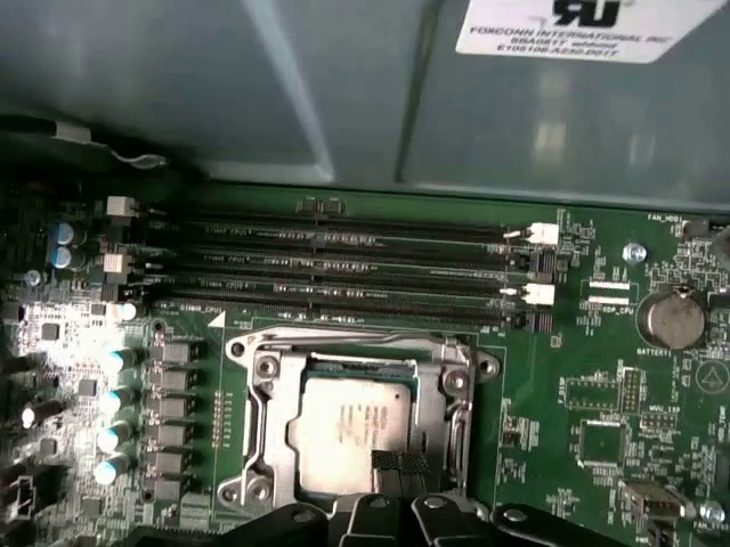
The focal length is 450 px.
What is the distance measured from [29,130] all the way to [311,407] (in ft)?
0.399

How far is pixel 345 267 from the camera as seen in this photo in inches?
6.66

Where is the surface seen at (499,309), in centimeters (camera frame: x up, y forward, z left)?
(-1.1, 16.6, -4.9)

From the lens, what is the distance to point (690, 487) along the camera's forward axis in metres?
0.168

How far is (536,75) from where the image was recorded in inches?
2.93

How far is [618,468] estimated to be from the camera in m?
0.168

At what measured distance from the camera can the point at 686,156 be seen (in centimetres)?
11.2

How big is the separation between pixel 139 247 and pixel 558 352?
0.160 meters

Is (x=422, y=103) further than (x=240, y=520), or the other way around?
(x=240, y=520)

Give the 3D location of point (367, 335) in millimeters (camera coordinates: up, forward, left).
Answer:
(-21, 169, -1)

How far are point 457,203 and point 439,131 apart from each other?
0.065 meters

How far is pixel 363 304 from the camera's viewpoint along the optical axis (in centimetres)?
16.9

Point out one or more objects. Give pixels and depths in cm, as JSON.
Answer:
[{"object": "thin silvery metal cpu cover", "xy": [459, 402], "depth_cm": 16.5}, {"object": "green motherboard", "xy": [593, 388], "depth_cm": 16.9}]

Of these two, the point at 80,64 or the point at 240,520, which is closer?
the point at 80,64

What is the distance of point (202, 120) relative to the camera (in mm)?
122

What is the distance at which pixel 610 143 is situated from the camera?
0.106m

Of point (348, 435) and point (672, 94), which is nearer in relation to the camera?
point (672, 94)

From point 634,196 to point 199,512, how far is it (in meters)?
0.200
